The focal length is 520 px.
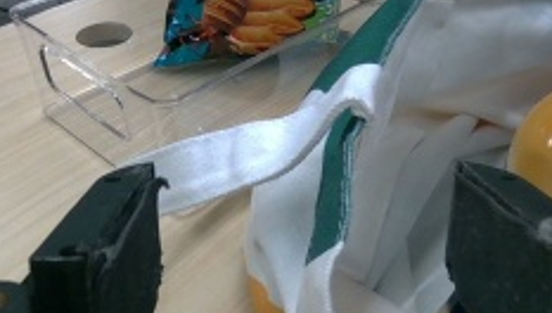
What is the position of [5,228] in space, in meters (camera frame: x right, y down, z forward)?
(-0.149, 0.040, 0.280)

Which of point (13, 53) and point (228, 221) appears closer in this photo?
point (228, 221)

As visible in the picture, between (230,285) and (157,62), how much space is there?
197mm

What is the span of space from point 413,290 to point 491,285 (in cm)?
16.6

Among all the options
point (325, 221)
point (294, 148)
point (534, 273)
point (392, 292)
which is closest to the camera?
point (534, 273)

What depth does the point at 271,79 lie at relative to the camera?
0.305 meters

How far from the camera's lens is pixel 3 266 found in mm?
260

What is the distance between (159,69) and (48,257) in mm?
355

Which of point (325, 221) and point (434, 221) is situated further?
point (434, 221)

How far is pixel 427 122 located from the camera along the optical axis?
1.067ft

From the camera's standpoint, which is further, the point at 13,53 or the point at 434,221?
the point at 13,53

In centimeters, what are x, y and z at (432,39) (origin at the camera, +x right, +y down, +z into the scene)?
(8.6, -6.5, 28.7)

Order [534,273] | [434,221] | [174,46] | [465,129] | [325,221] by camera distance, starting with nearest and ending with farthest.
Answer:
[534,273], [325,221], [434,221], [465,129], [174,46]

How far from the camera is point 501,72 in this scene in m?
0.309

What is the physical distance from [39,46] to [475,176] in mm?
282

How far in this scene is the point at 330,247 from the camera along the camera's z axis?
0.116 m

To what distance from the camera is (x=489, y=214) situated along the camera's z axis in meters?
0.088

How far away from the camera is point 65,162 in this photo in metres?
0.324

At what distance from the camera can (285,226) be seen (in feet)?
0.612

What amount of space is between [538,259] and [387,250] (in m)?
0.184

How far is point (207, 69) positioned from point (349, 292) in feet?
0.829

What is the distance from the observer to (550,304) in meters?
0.072

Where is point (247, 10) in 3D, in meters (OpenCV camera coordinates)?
(-0.020, -0.103, 0.364)
